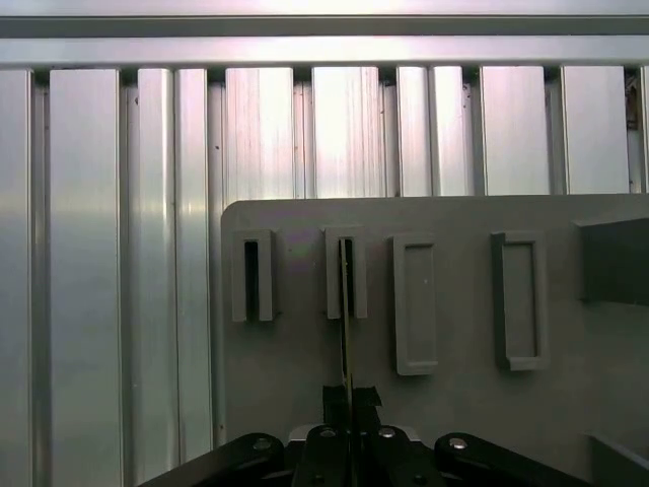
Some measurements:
the spot at x=329, y=273 distance from viewpoint (centimetres) = 16
est. distance the spot at x=588, y=219 to the spot at x=160, y=96 (centimetres) = 20
depth to the spot at x=588, y=219 (centimetres) = 18
estimated depth of the spot at x=327, y=244 (centimetres) = 17
more distant of the spot at x=160, y=96 / the spot at x=345, y=387 = spot at x=160, y=96
dist the spot at x=345, y=387 to the spot at x=425, y=199 (centimetres) = 9
est. distance the spot at x=327, y=167 to the spot at x=329, y=273 (centimetres) = 5
